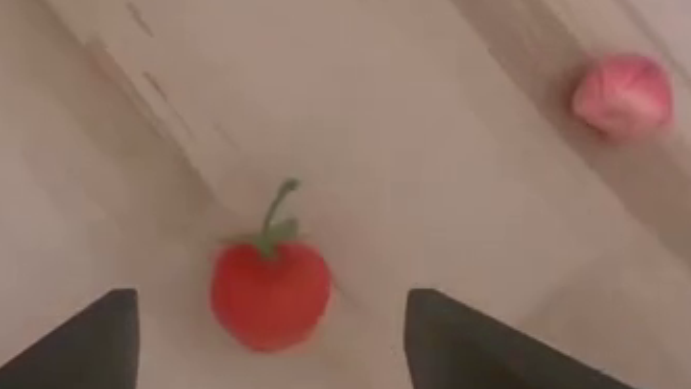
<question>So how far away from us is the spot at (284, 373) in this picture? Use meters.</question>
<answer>~0.244 m</answer>
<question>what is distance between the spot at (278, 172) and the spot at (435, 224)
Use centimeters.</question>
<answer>~6.1 cm</answer>
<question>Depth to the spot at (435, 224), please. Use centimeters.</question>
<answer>~25.8 cm</answer>
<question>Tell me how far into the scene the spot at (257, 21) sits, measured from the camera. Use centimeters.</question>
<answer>~24.4 cm</answer>
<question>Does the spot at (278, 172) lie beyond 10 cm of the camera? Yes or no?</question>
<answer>Yes</answer>
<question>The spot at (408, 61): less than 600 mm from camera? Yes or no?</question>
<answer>Yes</answer>
